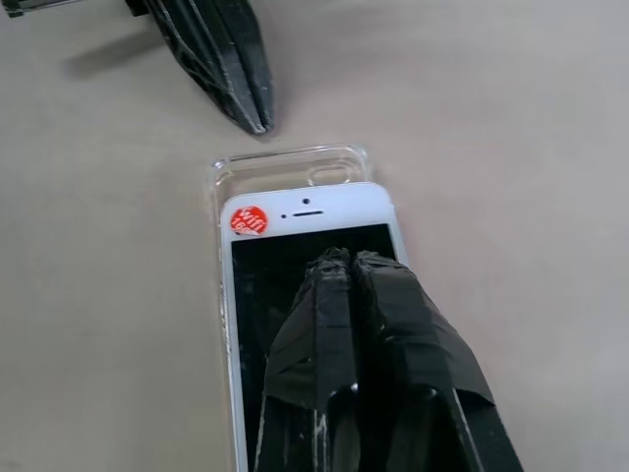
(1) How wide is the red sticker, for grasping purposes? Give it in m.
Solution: 0.011 m.
